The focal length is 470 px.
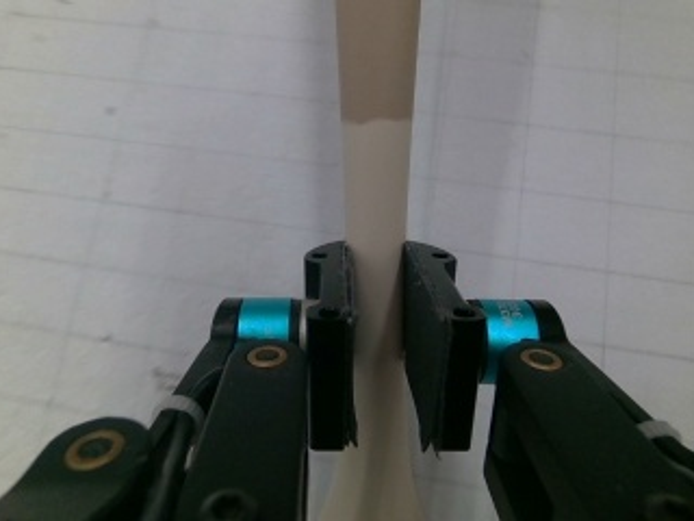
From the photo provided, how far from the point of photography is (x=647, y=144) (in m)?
0.134

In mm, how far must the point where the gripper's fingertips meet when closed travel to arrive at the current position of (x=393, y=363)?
24

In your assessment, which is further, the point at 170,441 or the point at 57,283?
the point at 57,283

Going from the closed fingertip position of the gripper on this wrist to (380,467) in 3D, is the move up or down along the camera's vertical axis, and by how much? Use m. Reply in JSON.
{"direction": "down", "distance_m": 0.034}

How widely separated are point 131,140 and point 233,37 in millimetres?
45

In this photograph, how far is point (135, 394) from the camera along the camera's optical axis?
12.6 cm

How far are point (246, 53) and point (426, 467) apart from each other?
0.128 metres

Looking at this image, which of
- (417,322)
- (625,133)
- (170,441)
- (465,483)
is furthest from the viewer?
(625,133)

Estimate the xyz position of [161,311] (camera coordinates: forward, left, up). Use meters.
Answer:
(0.130, 0.052, -0.014)

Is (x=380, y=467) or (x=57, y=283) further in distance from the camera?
(x=57, y=283)

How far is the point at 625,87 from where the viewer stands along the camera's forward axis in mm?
137

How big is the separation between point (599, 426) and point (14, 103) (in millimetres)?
175

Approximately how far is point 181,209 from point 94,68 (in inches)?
2.22

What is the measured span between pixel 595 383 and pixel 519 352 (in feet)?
0.034

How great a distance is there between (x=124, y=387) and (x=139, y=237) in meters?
0.042

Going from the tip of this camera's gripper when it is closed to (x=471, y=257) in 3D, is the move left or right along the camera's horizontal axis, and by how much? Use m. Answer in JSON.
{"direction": "right", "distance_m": 0.028}

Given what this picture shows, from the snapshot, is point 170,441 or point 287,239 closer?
point 170,441

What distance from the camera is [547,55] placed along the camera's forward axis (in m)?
0.140

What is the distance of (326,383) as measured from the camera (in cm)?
7.2

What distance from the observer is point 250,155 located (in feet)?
0.451

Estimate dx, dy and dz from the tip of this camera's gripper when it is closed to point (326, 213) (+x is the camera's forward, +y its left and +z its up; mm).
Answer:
(19, 11, 21)

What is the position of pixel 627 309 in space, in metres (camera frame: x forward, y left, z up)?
(0.126, -0.074, -0.013)

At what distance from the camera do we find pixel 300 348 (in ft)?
0.225

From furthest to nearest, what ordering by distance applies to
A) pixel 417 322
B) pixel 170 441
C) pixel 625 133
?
1. pixel 625 133
2. pixel 417 322
3. pixel 170 441

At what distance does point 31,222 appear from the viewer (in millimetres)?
136

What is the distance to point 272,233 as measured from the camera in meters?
0.133

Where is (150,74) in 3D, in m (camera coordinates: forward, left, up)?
(0.143, 0.061, 0.058)
